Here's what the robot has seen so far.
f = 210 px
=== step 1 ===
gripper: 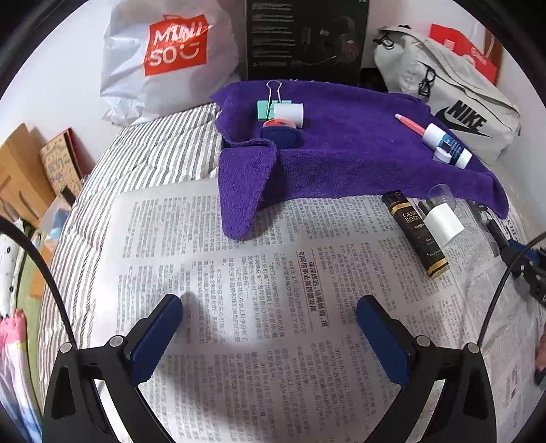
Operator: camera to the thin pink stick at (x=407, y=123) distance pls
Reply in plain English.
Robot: The camera is separated from the thin pink stick at (x=407, y=123) by 24.1 cm.
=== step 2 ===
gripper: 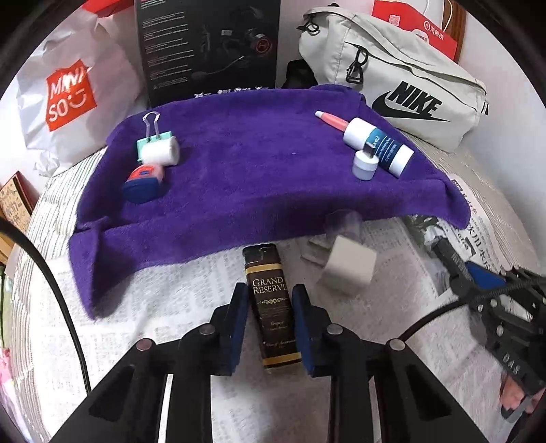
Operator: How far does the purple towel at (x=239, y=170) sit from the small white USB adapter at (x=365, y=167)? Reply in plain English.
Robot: The real-world distance between the small white USB adapter at (x=365, y=167) and the purple towel at (x=239, y=170) is approximately 11.3 cm.
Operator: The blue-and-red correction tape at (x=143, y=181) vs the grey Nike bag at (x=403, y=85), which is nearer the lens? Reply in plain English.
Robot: The blue-and-red correction tape at (x=143, y=181) and the grey Nike bag at (x=403, y=85) differ in depth, and the closer of them is the blue-and-red correction tape.
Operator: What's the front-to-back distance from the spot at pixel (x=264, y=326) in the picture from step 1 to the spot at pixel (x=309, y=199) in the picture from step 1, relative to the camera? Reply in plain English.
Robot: The distance from the camera to the spot at pixel (x=309, y=199) in the picture from step 1 minus the distance to the spot at pixel (x=264, y=326) in the picture from step 1 comes out to 5.2 cm.
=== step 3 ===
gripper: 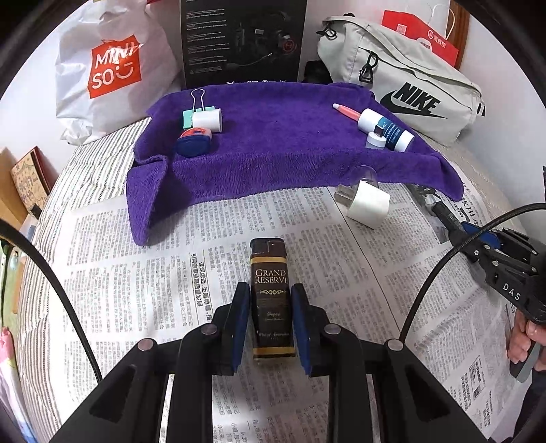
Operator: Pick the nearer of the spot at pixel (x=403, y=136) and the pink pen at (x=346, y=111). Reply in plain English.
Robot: Comparing the spot at pixel (x=403, y=136) with the pink pen at (x=346, y=111), the nearer to the camera is the spot at pixel (x=403, y=136).
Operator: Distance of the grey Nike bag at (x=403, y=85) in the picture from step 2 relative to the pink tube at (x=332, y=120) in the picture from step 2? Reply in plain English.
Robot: The direct distance between the pink tube at (x=332, y=120) in the picture from step 2 and the grey Nike bag at (x=403, y=85) in the picture from step 2 works out to 14.3 cm.
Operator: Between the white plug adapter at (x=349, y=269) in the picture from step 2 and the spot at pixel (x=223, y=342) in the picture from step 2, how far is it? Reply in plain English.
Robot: As the crow flies, the spot at pixel (x=223, y=342) in the picture from step 2 to the white plug adapter at (x=349, y=269) in the picture from step 2 is 7.6 cm.
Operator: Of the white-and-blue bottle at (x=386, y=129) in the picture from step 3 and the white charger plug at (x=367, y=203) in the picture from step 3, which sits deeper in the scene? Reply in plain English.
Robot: Ranking the white-and-blue bottle at (x=386, y=129) in the picture from step 3 and the white charger plug at (x=367, y=203) in the picture from step 3 by depth, the farther comes out as the white-and-blue bottle.
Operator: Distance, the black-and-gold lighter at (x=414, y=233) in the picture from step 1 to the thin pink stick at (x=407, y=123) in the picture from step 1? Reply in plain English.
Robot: The distance from the black-and-gold lighter at (x=414, y=233) in the picture from step 1 to the thin pink stick at (x=407, y=123) in the picture from step 1 is 23.8 cm.
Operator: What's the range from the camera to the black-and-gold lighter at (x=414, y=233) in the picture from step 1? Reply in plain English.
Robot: The black-and-gold lighter at (x=414, y=233) in the picture from step 1 appears at a camera distance of 12.8 cm.
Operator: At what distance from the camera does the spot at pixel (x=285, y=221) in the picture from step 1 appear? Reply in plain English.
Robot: Along the camera's viewing axis, the spot at pixel (x=285, y=221) in the picture from step 1 is 14.4 cm out.
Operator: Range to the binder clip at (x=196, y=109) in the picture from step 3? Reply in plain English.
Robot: The distance from the camera to the binder clip at (x=196, y=109) in the picture from step 3 is 21.6 cm.
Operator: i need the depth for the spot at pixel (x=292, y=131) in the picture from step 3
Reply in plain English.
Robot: The range from the camera to the spot at pixel (x=292, y=131) in the picture from step 3 is 22.5 cm.
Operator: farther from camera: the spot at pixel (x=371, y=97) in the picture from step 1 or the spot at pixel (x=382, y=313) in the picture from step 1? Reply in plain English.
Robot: Of the pair the spot at pixel (x=371, y=97) in the picture from step 1 and the spot at pixel (x=382, y=313) in the picture from step 1, the one farther out is the spot at pixel (x=371, y=97) in the picture from step 1.
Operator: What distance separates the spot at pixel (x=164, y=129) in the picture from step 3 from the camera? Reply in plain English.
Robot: Looking through the camera, the spot at pixel (x=164, y=129) in the picture from step 3 is about 19.1 cm away.
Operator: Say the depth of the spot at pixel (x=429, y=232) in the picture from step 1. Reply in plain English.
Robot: Seen from the camera, the spot at pixel (x=429, y=232) in the picture from step 1 lies at a depth of 12.6 cm.
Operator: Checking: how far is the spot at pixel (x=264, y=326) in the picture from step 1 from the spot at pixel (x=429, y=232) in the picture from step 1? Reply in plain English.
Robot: The actual distance between the spot at pixel (x=264, y=326) in the picture from step 1 and the spot at pixel (x=429, y=232) in the picture from step 1 is close to 13.6 cm.
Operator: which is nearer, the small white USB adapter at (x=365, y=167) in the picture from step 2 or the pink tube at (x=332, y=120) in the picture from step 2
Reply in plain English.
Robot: Checking the small white USB adapter at (x=365, y=167) in the picture from step 2 against the pink tube at (x=332, y=120) in the picture from step 2, the one with less depth is the small white USB adapter.
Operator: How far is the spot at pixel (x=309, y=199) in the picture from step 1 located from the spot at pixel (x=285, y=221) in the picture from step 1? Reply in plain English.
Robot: A straight line from the spot at pixel (x=309, y=199) in the picture from step 1 to the spot at pixel (x=285, y=221) in the picture from step 1 would be 2.9 cm long.
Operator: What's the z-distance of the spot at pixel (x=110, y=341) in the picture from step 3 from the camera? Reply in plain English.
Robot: Measured from the camera, the spot at pixel (x=110, y=341) in the picture from step 3 is 9.5 cm away.
